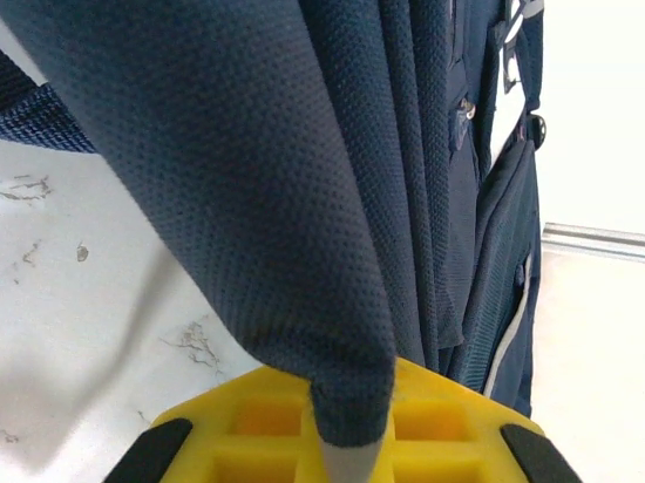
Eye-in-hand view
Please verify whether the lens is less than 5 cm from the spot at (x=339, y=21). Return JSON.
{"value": false}

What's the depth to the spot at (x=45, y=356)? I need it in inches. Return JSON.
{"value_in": 6.0}

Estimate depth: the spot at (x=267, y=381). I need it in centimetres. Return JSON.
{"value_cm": 7.7}

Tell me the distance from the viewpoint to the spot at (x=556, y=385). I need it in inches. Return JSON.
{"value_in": 26.1}

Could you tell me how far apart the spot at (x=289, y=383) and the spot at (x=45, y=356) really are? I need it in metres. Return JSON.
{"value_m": 0.114}

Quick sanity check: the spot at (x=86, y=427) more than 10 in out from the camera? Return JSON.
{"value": false}

